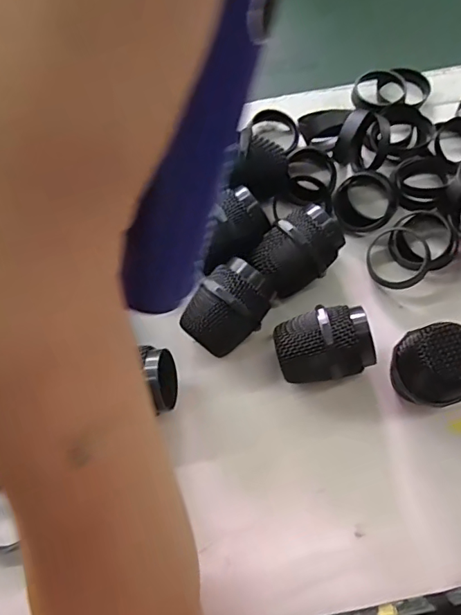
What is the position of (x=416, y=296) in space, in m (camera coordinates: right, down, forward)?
(0.134, -0.008, 0.350)

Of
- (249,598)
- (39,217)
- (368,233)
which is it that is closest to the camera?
(39,217)

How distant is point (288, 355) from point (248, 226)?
0.301 ft

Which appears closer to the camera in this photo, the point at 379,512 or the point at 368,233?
the point at 379,512

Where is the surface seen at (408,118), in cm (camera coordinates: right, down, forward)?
(14.1, -15.0, 38.5)

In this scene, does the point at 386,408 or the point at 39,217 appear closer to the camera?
the point at 39,217

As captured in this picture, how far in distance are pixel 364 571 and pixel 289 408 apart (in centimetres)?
10.4

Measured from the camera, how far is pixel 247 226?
0.325m

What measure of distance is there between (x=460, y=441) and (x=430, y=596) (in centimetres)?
9.3

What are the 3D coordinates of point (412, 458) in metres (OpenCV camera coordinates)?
(0.116, 0.096, 0.308)

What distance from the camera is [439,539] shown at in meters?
0.292

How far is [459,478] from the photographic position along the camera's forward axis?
0.305 meters

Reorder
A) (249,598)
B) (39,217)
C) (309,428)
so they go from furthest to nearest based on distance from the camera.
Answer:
(309,428)
(249,598)
(39,217)

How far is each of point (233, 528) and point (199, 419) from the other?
7.0 cm

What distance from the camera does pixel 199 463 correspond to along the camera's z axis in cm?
31.4

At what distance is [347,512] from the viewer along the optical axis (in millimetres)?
299

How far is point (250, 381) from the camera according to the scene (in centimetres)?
32.9

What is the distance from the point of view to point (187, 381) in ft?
1.084

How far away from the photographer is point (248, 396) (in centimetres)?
32.6

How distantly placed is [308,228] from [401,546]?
0.203 meters

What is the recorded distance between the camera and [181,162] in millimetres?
129

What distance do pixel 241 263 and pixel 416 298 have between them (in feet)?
0.438

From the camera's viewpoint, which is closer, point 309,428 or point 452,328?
point 452,328
